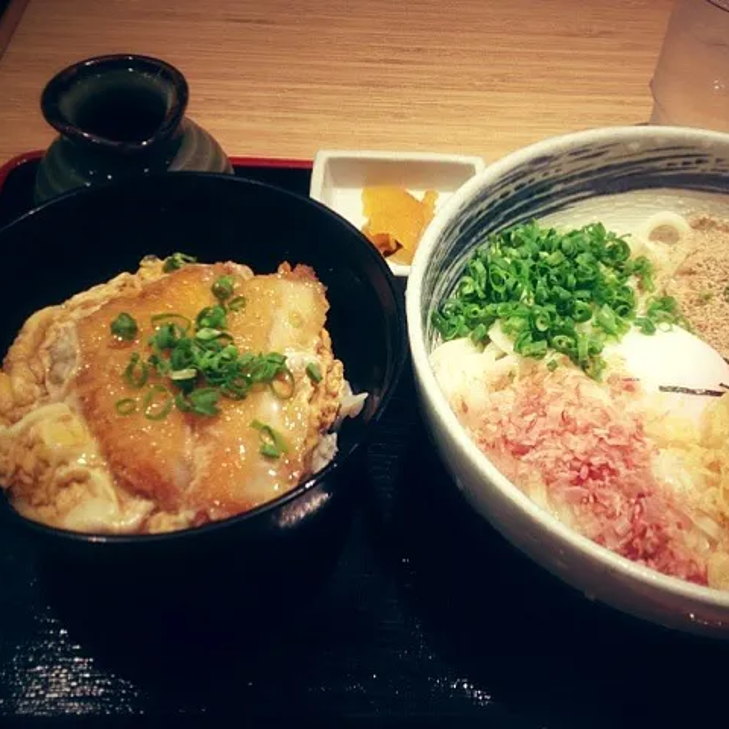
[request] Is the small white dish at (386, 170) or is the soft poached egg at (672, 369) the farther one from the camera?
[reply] The small white dish.
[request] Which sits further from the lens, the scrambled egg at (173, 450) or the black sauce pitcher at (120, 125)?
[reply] The black sauce pitcher.
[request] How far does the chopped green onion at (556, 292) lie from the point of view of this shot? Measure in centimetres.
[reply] 35.7 centimeters.
